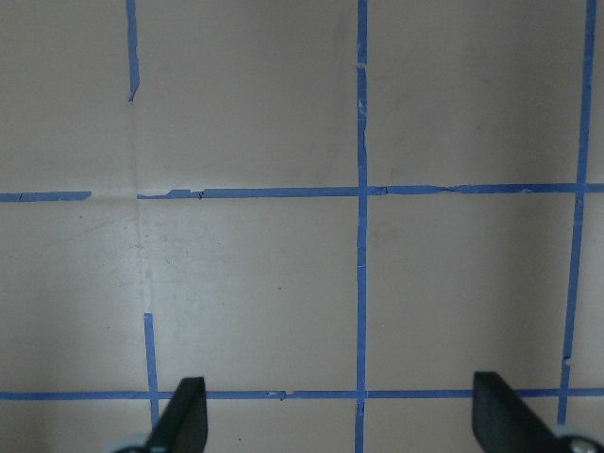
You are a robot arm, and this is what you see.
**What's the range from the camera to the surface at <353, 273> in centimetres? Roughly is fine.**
49 centimetres

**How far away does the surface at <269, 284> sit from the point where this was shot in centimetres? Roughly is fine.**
49 centimetres

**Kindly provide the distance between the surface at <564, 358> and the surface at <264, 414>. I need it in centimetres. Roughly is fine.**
36 centimetres

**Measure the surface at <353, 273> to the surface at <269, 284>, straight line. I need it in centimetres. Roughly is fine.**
10 centimetres

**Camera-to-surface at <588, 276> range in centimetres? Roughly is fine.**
49 centimetres

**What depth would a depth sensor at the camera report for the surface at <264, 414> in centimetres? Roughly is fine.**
52 centimetres

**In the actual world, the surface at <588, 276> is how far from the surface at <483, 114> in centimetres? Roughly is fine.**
22 centimetres

